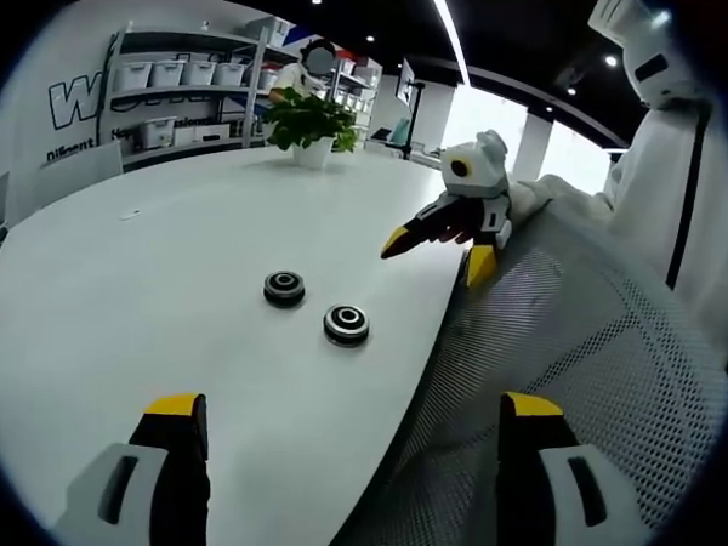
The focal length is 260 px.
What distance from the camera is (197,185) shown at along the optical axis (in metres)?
0.579

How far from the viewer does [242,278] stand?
0.933 feet

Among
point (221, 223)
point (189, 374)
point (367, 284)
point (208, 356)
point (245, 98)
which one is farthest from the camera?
point (245, 98)

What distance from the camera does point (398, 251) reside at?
0.326m

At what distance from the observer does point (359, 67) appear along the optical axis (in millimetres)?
3460

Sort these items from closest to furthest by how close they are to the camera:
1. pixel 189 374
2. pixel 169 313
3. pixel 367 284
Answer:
1. pixel 189 374
2. pixel 169 313
3. pixel 367 284

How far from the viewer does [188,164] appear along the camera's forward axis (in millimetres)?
813

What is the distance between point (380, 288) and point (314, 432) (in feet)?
0.657

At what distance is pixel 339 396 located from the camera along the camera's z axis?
0.605 ft

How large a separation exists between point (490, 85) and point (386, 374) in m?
6.116

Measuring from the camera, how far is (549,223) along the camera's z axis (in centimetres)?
26.0

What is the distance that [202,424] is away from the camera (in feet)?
0.257

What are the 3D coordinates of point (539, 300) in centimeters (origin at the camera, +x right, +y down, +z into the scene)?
(16.5, 2.4, 20.0)

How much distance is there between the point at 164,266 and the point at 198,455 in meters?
0.306

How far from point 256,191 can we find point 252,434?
57.5 centimetres

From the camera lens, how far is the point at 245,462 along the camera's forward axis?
121 millimetres

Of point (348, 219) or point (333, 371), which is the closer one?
point (333, 371)

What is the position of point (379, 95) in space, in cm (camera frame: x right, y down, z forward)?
(33.8, -412.2, 490.3)

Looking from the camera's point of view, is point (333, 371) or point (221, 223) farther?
point (221, 223)

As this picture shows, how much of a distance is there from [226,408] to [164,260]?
0.249m

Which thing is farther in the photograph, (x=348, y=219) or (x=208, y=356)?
(x=348, y=219)

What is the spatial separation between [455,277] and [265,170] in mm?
730

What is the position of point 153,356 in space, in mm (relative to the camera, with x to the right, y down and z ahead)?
(-190, 72, 163)
